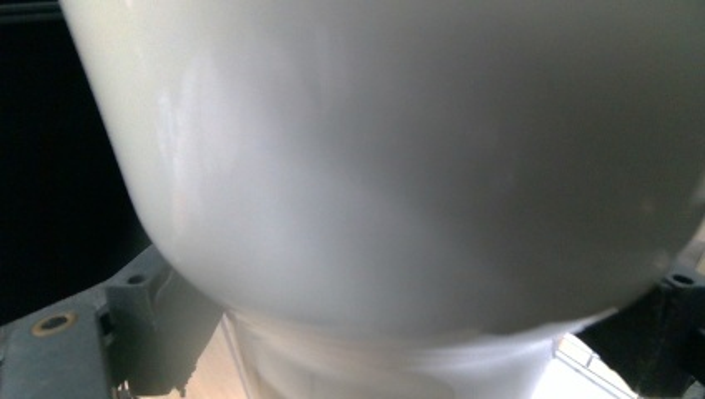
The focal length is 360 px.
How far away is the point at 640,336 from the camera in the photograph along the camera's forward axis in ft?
0.228

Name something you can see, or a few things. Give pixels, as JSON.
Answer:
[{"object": "tumbler", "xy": [399, 167]}]

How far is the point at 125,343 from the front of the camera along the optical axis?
0.222 feet

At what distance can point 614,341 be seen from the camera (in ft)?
0.244
